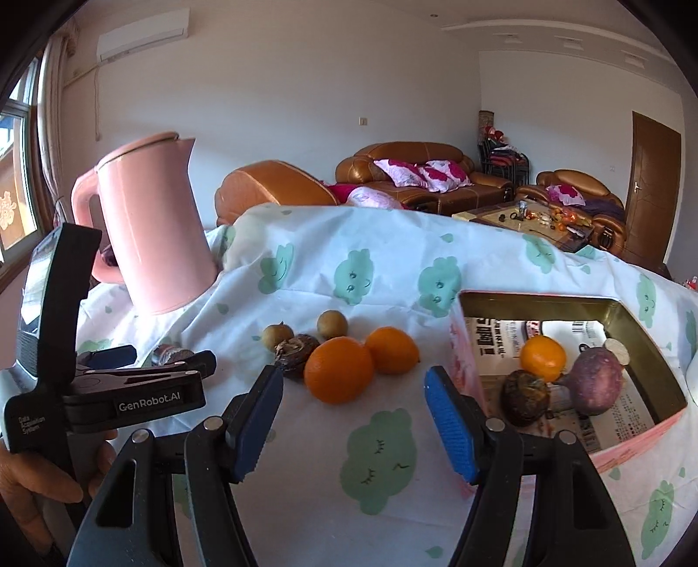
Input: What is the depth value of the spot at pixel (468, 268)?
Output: The camera is 25.1 centimetres from the spot at pixel (468, 268).
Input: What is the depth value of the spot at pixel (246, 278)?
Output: The camera is 28.7 centimetres from the spot at pixel (246, 278).
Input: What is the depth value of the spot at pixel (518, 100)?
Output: The camera is 265.1 centimetres from the spot at pixel (518, 100).
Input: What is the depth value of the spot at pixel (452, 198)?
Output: The camera is 217.7 centimetres from the spot at pixel (452, 198).
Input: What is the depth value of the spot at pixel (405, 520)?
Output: The camera is 10.5 centimetres from the spot at pixel (405, 520).
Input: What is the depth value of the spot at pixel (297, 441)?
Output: The camera is 15.1 centimetres from the spot at pixel (297, 441).
